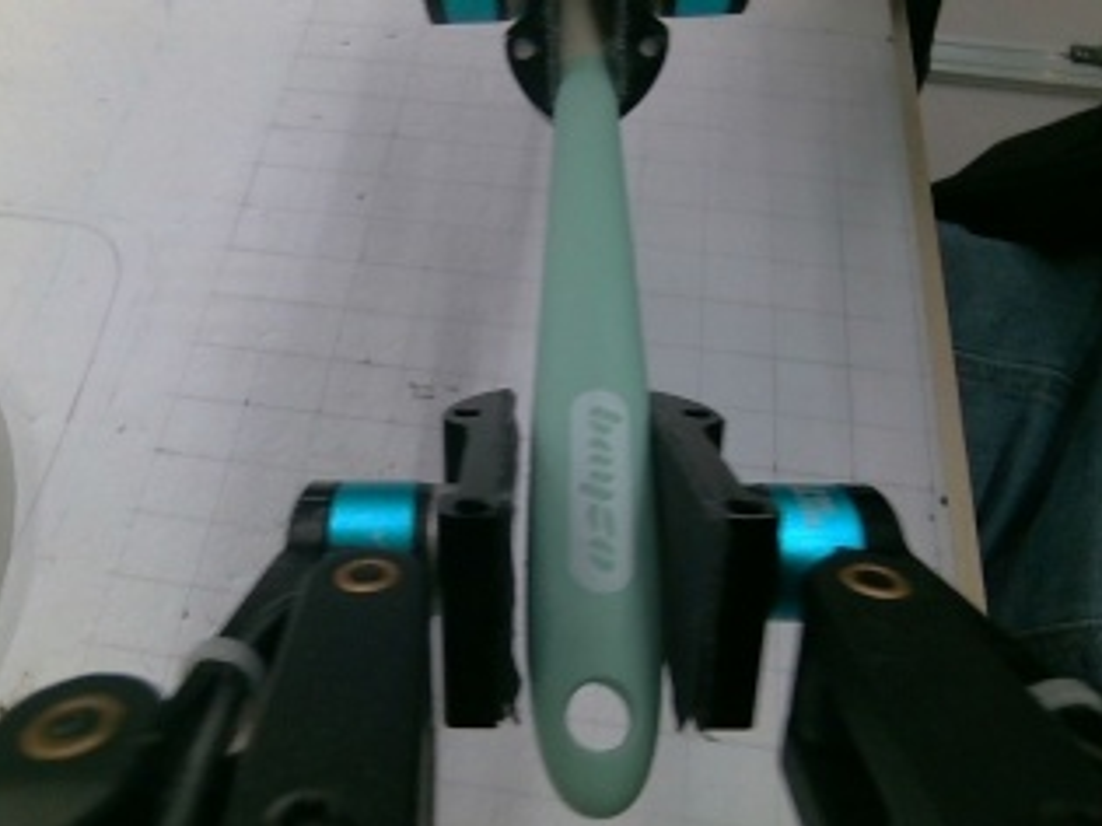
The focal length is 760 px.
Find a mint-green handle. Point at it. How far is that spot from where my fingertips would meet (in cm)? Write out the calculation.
Where the fingertips would meet: pixel (568, 468), depth: about 11.4 cm
Mint-green handle: pixel (592, 568), depth: about 9.2 cm
Ahead = object depth - fingertip depth = 9.2 - 11.4 = -2.2 cm
Right of the fingertips: about 0.1 cm
Down from the fingertips: about 1.1 cm
Distance = sqrt(ahead^2 + right^2 + down^2) = sqrt((-2.2)^2 + 0.1^2 + 1.1^2) = 2.5 cm
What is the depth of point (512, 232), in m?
0.269
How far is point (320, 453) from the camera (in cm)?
23.5
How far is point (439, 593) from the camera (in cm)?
7.9
